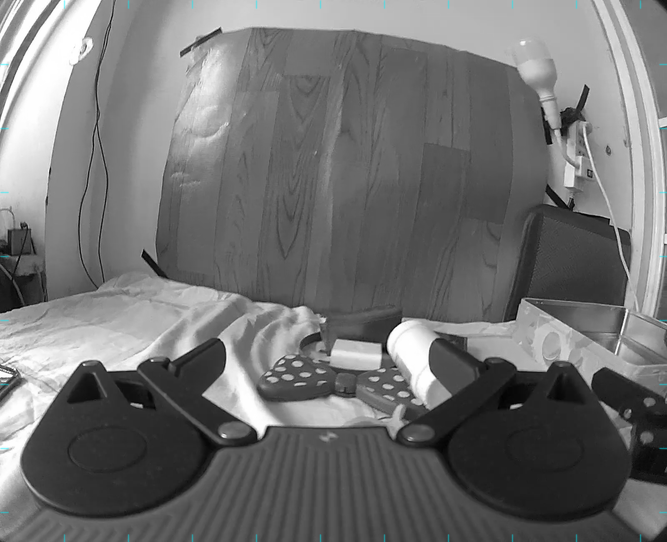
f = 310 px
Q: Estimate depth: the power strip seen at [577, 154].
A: About 17.4 in.
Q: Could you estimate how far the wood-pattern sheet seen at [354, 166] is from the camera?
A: About 20.3 in.
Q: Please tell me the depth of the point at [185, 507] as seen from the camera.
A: About 1.3 in.
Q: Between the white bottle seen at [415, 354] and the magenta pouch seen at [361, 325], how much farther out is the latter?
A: About 4.4 in.
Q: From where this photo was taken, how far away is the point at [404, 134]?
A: About 19.7 in.
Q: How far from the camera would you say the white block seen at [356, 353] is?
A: About 12.9 in.
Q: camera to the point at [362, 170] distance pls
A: About 20.3 in.
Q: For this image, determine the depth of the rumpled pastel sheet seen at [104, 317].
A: About 14.9 in.
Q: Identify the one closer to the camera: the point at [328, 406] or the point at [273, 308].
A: The point at [328, 406].
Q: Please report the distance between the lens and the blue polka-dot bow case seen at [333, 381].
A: About 11.0 in.
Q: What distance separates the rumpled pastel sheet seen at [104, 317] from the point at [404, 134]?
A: About 22.7 in.
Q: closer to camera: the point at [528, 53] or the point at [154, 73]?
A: The point at [528, 53].
